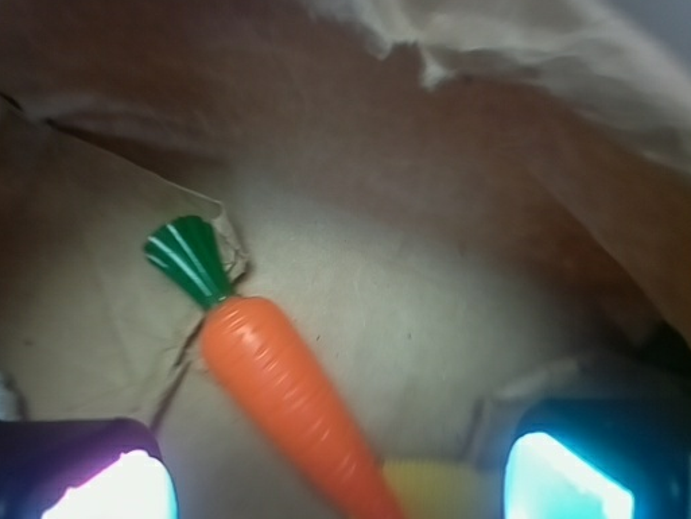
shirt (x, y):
Can't see any shirt.
